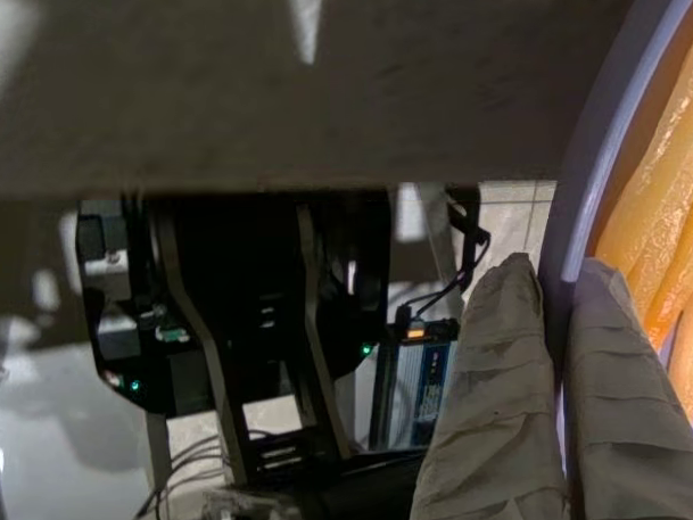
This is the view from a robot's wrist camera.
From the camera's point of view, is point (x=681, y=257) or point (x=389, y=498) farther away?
point (x=389, y=498)

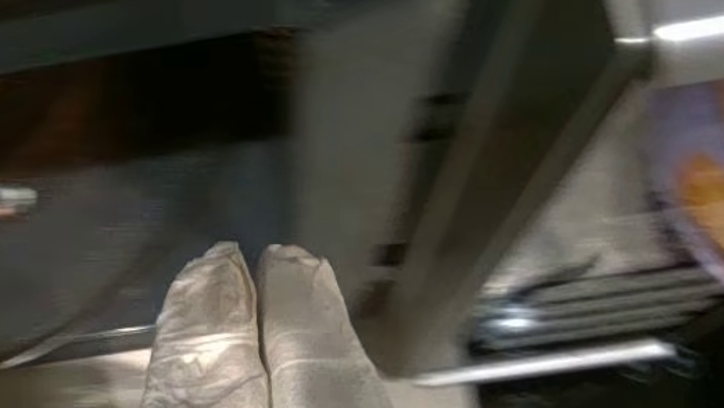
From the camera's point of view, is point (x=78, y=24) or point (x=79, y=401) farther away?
point (x=79, y=401)

